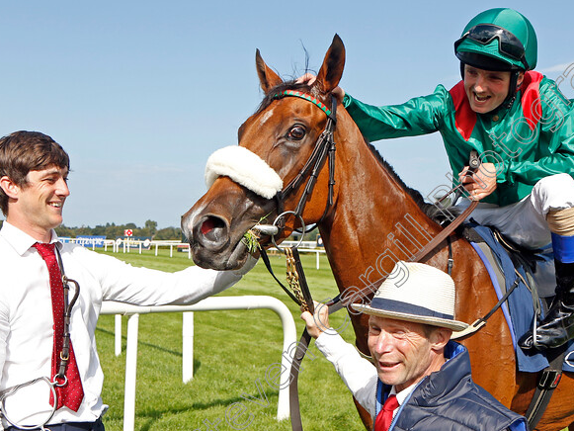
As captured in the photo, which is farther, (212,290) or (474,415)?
(212,290)

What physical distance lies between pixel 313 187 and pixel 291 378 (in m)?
0.87

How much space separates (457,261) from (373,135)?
2.57 ft

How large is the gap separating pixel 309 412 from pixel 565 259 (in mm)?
3419

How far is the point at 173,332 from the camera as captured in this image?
9787mm

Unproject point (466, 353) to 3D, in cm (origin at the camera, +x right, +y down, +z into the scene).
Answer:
(48, 37, 155)

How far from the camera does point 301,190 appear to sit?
2.38 metres

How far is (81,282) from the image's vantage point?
6.72 feet

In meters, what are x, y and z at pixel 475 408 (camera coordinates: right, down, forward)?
(0.45, 0.47, 1.40)

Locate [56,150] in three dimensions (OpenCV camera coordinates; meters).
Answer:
(-0.75, -0.21, 2.02)

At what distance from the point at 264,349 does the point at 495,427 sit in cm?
734

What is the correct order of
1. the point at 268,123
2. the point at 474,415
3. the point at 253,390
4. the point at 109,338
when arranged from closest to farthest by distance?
the point at 474,415 < the point at 268,123 < the point at 253,390 < the point at 109,338

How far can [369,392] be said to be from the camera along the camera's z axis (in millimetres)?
2033

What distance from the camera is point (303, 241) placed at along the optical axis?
2.49 meters

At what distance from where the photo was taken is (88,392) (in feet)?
6.45

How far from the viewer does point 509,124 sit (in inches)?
105

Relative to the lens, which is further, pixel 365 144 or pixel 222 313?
pixel 222 313

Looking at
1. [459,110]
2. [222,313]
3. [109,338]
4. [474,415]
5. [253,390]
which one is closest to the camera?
[474,415]

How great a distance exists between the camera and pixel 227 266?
7.13ft

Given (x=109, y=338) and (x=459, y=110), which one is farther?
(x=109, y=338)

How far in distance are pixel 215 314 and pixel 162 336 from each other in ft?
9.36

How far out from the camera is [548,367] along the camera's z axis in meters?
2.52

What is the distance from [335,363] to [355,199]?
2.28 feet
